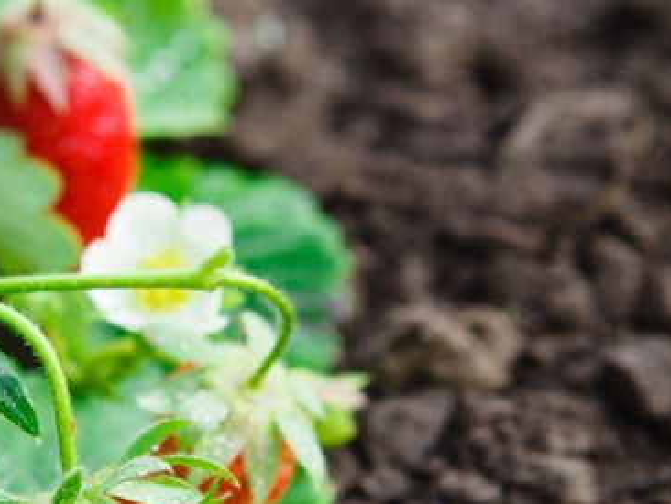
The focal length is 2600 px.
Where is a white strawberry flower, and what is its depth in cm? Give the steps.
Position in the image: (158, 252)
Opposite edges: (156, 341), (162, 197)
Apparent size = √((162 − 156)² + (341 − 197)²) = 144 px
Physical size ≈ 1.9 cm
Depth = focal length × physical size ÷ apparent size = 2600 × 1.9 ÷ 144 = 34.3 cm
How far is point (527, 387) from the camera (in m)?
0.413
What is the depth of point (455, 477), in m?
0.394
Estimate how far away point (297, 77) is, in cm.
47.7
